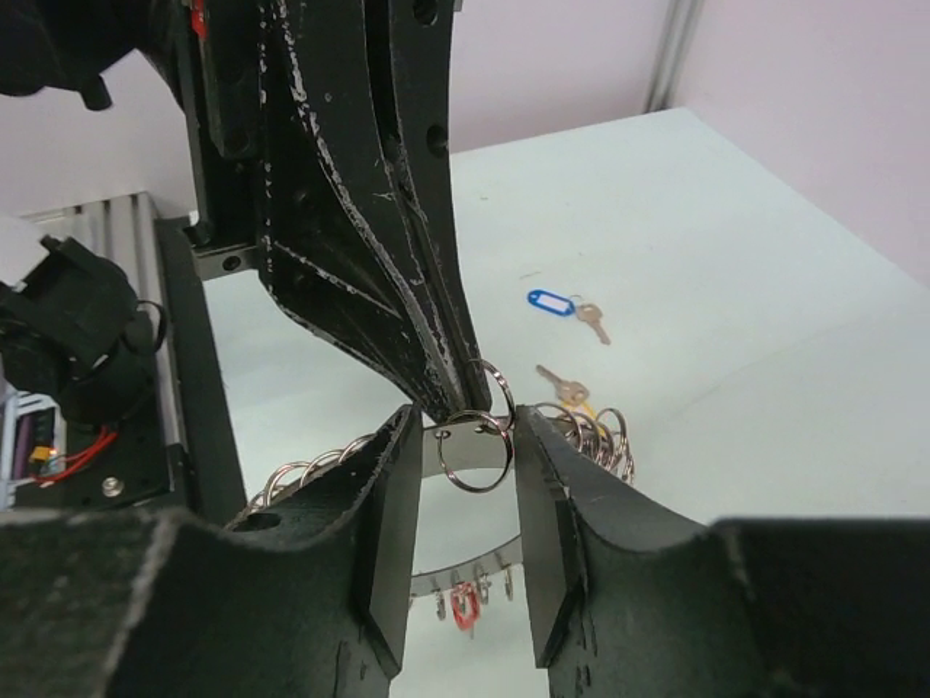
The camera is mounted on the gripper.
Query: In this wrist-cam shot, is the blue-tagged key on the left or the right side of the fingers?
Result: right
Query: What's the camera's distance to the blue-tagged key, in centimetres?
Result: 56.6
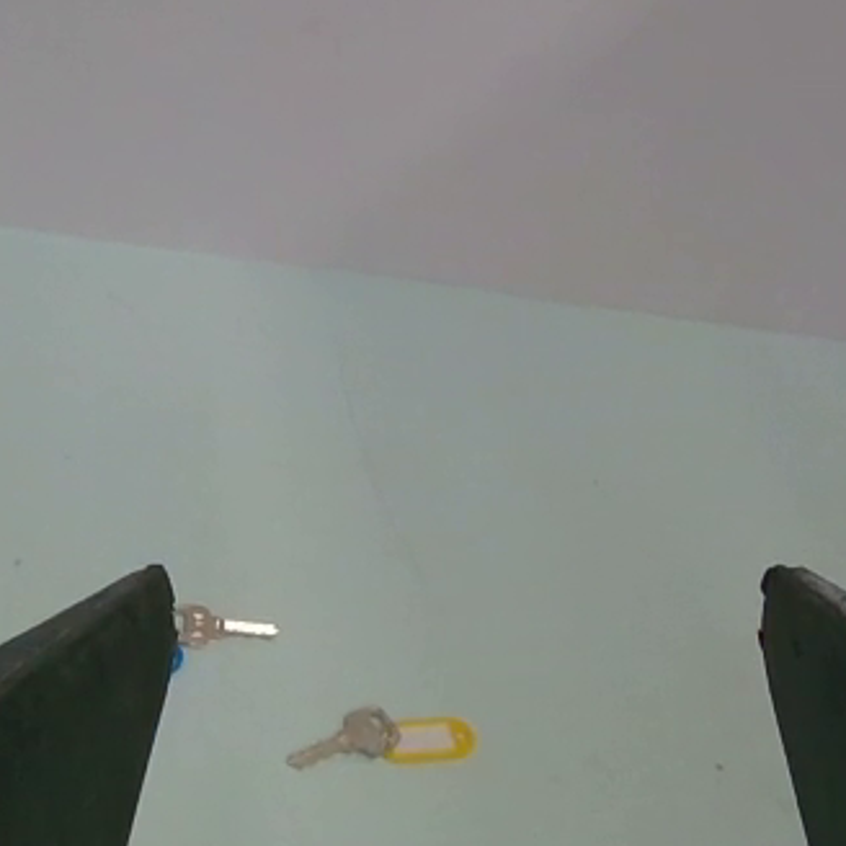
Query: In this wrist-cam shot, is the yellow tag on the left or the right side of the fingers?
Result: left
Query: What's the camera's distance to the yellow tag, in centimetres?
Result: 47.6
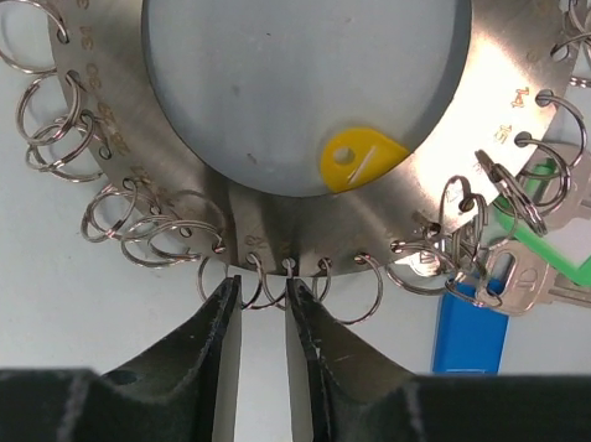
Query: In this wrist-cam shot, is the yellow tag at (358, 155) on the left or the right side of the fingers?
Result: right
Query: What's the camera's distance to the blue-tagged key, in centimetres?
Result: 16.4
